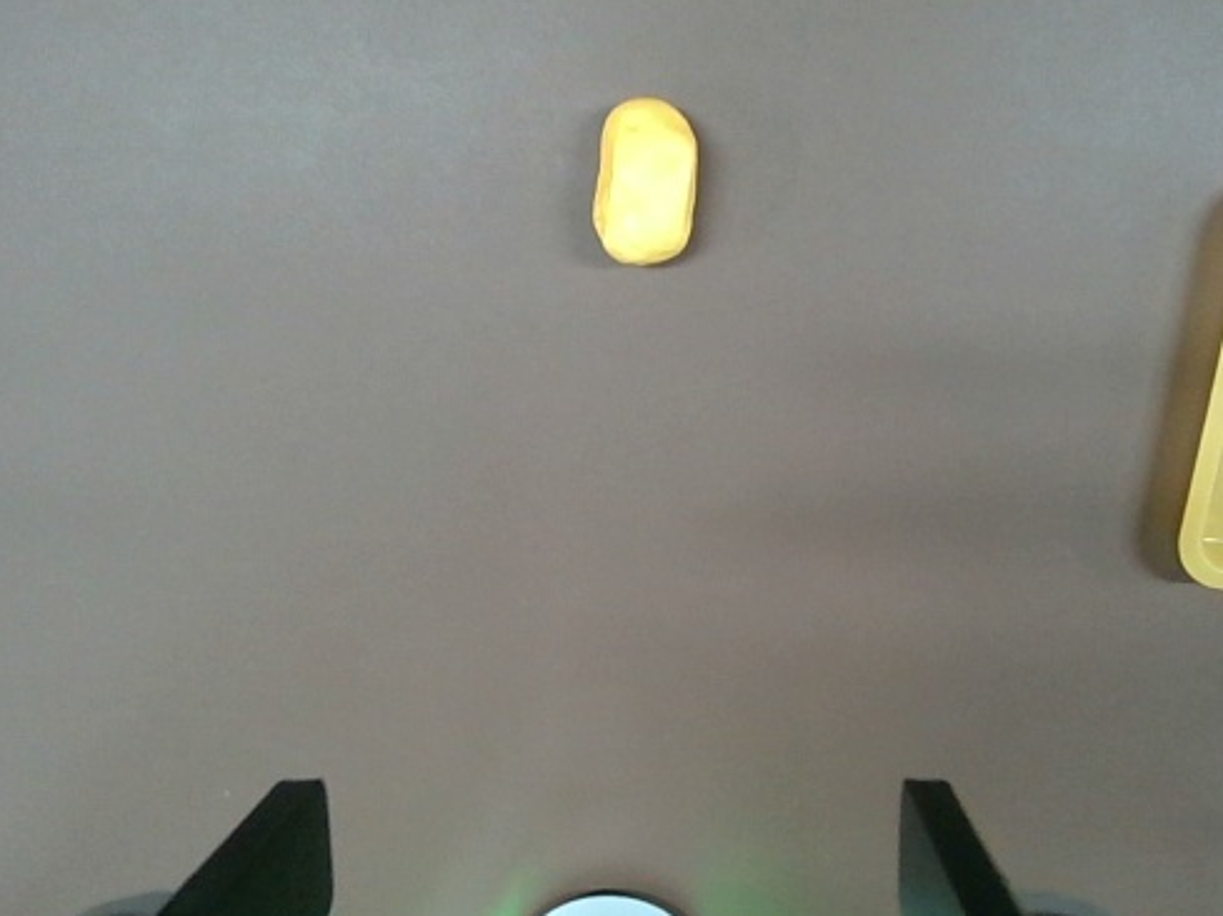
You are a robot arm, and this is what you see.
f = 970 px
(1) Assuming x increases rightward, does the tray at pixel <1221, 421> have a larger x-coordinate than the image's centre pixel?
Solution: yes
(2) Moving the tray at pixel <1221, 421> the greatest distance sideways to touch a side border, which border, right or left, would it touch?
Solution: left
